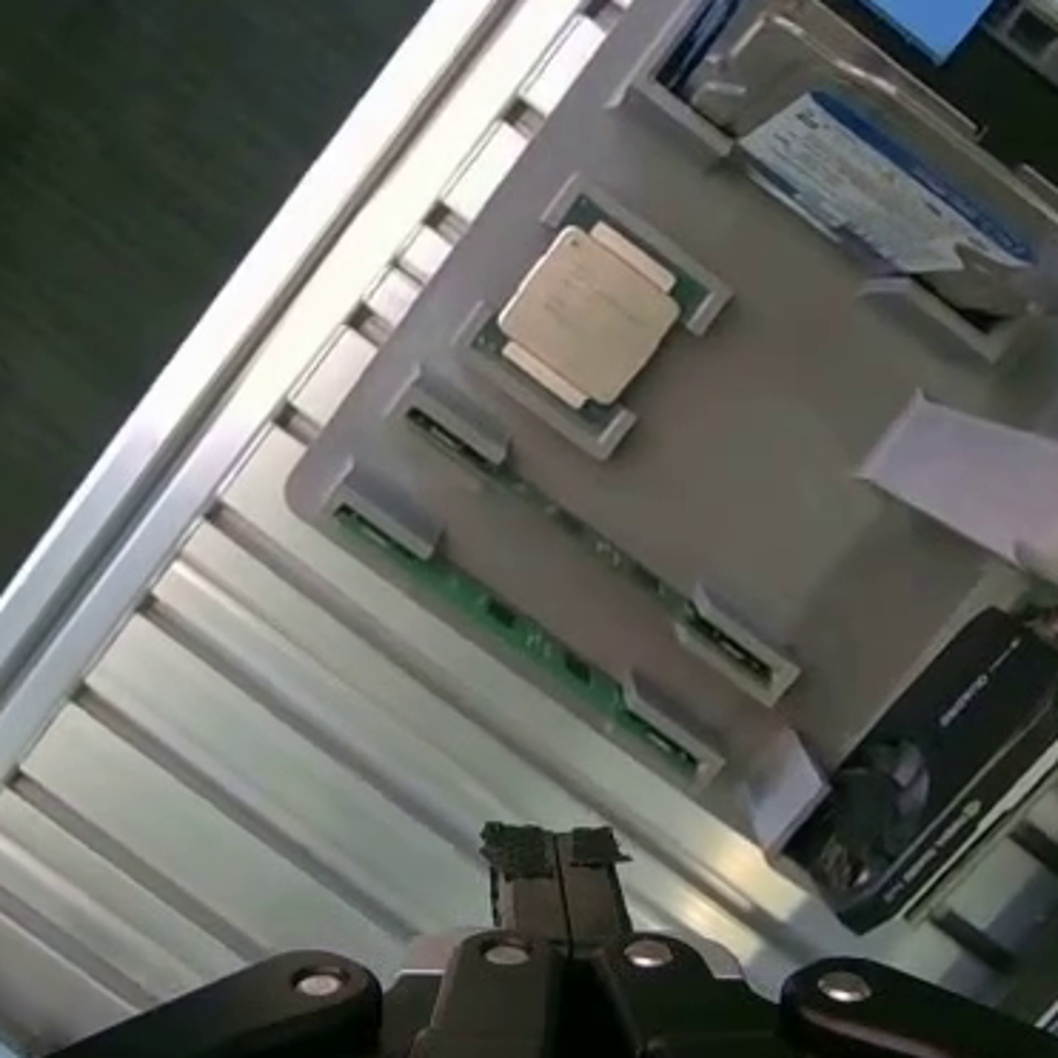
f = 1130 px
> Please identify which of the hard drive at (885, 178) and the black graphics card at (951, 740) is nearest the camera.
The hard drive
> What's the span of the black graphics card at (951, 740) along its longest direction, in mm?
92 mm
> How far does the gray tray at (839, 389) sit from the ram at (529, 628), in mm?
121 mm
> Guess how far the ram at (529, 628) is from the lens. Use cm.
35.0 cm
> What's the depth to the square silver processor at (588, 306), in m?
0.332 m
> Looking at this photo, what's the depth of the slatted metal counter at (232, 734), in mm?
377 mm
